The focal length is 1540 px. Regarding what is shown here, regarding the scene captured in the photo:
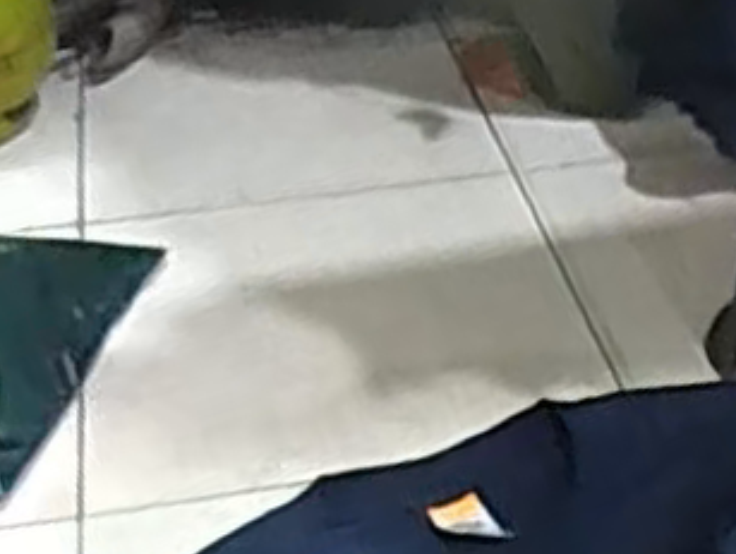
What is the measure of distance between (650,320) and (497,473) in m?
0.484

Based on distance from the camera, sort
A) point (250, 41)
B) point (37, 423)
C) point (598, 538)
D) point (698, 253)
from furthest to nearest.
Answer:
point (250, 41)
point (698, 253)
point (37, 423)
point (598, 538)

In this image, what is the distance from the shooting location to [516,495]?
811 millimetres

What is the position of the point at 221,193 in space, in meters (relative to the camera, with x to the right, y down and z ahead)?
(-0.130, -0.075, 1.391)

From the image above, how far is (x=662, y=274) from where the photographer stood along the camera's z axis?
1.287 meters

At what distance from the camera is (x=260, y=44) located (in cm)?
166.8

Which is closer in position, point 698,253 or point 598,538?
point 598,538

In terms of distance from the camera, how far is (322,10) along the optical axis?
164.9 cm

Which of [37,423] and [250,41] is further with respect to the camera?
[250,41]

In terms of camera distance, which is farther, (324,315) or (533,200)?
(533,200)

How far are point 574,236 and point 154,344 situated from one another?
36.5cm

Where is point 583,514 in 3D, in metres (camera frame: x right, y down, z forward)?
(0.111, 0.122, 0.795)

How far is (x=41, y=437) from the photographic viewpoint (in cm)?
110.1

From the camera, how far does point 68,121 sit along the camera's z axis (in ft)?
4.967

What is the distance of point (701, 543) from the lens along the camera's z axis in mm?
769

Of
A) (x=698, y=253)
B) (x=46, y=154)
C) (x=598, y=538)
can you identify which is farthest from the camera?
(x=46, y=154)

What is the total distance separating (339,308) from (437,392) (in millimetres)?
119

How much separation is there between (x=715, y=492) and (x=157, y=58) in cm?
99.4

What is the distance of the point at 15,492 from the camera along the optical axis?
1064mm

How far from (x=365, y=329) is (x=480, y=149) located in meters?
0.293

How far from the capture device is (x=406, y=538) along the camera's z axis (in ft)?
2.649

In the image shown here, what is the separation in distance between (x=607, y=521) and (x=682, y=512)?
0.125 ft

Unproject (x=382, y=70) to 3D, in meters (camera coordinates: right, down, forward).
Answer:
(0.016, -0.222, 1.654)
